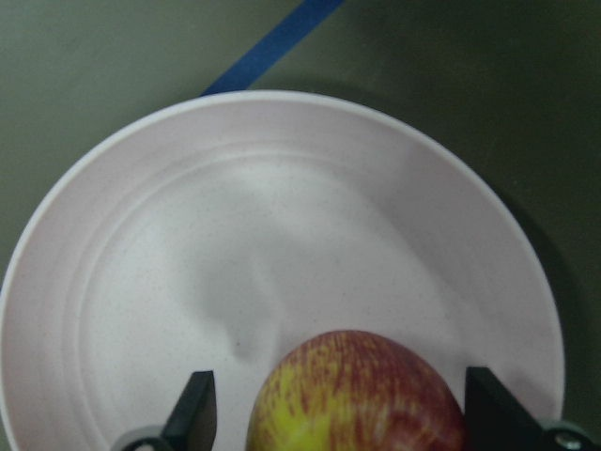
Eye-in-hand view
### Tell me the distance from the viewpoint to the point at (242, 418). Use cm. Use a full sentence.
The camera's distance to the point at (242, 418) comes out to 17.5 cm.

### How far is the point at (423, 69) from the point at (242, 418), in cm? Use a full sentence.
The distance of the point at (423, 69) from the point at (242, 418) is about 15.2 cm.

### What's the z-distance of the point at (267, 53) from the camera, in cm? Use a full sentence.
In this image, the depth of the point at (267, 53) is roughly 16.2 cm.

